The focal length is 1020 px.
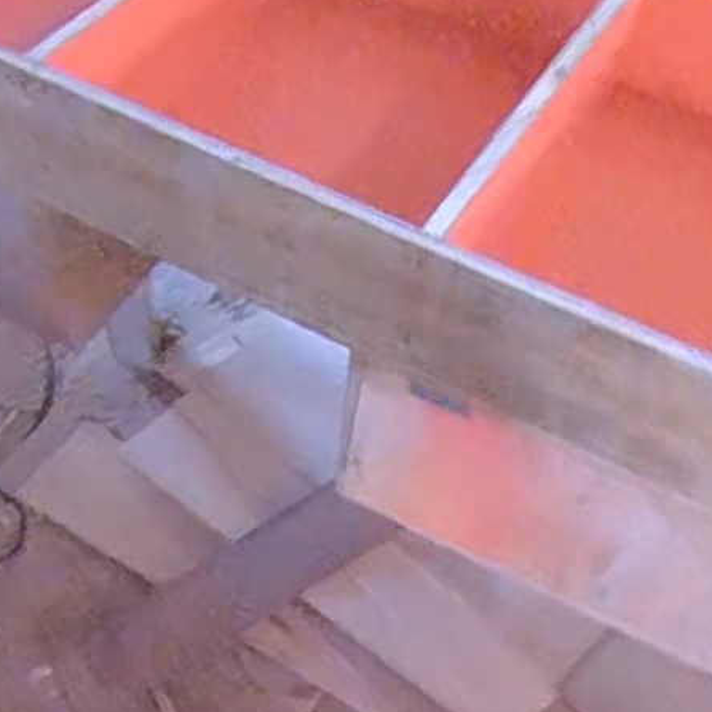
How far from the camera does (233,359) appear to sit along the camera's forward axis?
1.873 metres

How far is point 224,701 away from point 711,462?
1.054 m

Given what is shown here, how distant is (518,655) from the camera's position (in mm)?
1487

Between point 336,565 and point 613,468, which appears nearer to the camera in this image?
point 613,468

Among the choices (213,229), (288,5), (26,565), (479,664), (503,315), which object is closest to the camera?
(503,315)

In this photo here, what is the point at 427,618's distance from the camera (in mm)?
1543

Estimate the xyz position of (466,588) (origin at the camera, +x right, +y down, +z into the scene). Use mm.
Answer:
(168, 353, 1519)

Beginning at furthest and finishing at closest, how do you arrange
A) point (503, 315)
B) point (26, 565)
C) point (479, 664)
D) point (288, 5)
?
point (26, 565) → point (479, 664) → point (288, 5) → point (503, 315)

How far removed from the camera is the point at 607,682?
1446mm

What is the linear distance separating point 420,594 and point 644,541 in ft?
2.369

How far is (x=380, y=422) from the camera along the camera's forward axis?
95.5cm

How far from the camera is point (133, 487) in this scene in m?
1.912

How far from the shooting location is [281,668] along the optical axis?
5.187 ft

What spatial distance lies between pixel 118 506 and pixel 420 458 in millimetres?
1099

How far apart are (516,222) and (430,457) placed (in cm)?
22.7

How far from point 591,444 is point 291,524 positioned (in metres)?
0.844

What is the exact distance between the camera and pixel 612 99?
103.5 cm

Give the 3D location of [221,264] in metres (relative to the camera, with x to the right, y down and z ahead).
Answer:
(-0.115, -0.076, 0.881)

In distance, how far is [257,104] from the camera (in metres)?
1.061

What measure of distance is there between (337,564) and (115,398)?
563mm

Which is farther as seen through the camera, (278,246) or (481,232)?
(481,232)

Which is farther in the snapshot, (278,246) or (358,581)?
(358,581)

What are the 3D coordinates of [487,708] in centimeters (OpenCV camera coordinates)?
(19.9, 53.2, 150.2)
